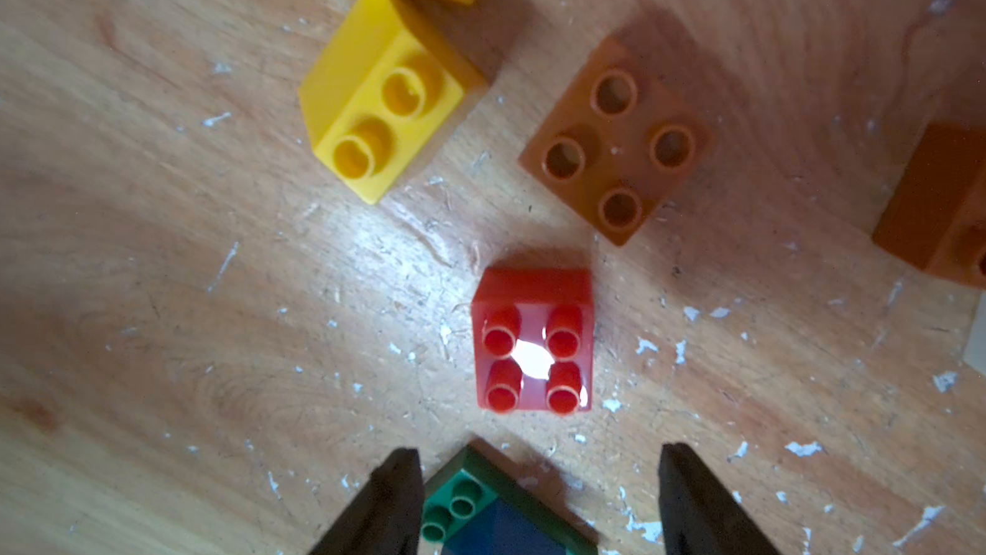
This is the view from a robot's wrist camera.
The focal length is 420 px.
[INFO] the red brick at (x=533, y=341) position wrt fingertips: 3 mm left / 15 mm up / 23 mm forward
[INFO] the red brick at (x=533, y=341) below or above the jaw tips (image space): above
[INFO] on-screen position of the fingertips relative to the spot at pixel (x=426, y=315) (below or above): below
